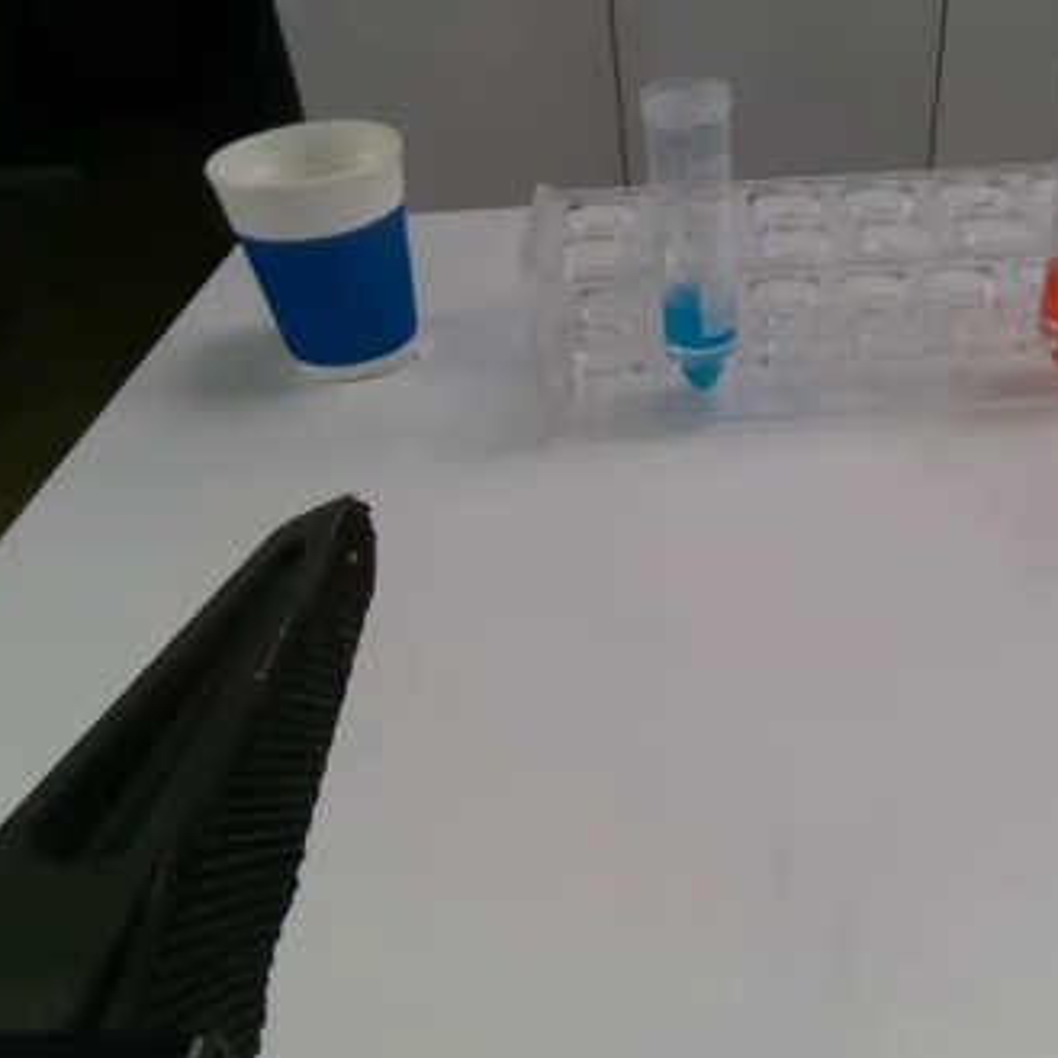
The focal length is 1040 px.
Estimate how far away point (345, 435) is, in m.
0.43
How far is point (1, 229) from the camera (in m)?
2.63
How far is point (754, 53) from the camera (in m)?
1.26
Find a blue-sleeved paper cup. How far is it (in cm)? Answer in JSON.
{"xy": [345, 307], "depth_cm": 43.6}
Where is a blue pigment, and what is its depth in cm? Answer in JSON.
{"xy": [702, 348], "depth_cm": 39.6}
